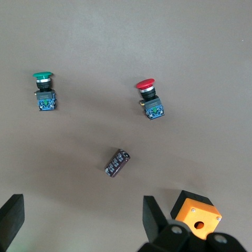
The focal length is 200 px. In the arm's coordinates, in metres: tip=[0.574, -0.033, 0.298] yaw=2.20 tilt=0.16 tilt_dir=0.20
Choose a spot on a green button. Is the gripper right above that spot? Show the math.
Green button: pixel (43, 93)
Where the gripper would land: (101, 118)
Offset right in the image ≈ -0.118 m
Offset up in the image ≈ 0.059 m
Image right, in the arm's axes = (cos(yaw), sin(yaw)) = (cos(2.20), sin(2.20)) = (-0.589, 0.808)
Image up, in the arm's axes = (-sin(yaw), cos(yaw)) = (-0.808, -0.589)
Move = offset right * image right + offset up * image up = -0.118 * (-0.589, 0.808) + 0.059 * (-0.808, -0.589) = (0.022, -0.130) m
Goal = tip + move = (0.574, -0.033) + (0.022, -0.130) = (0.596, -0.163) m
Distance to move = sqrt(0.022^2 + (-0.130)^2) = 0.132 m
Lined up (within 0.02 m)? 0.132 >= 0.02, so no
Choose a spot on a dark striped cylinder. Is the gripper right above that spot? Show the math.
Dark striped cylinder: pixel (117, 162)
Where the gripper would land: (101, 118)
Offset right in the image ≈ 0.035 m
Offset up in the image ≈ -0.096 m
Image right, in the arm's axes = (cos(yaw), sin(yaw)) = (cos(2.20), sin(2.20)) = (-0.589, 0.808)
Image up, in the arm's axes = (-sin(yaw), cos(yaw)) = (-0.808, -0.589)
Move = offset right * image right + offset up * image up = 0.035 * (-0.589, 0.808) + (-0.096) * (-0.808, -0.589) = (0.057, 0.085) m
Goal = tip + move = (0.574, -0.033) + (0.057, 0.085) = (0.631, 0.052) m
Distance to move = sqrt(0.057^2 + 0.085^2) = 0.102 m
Lined up (within 0.02 m)? 0.102 >= 0.02, so no
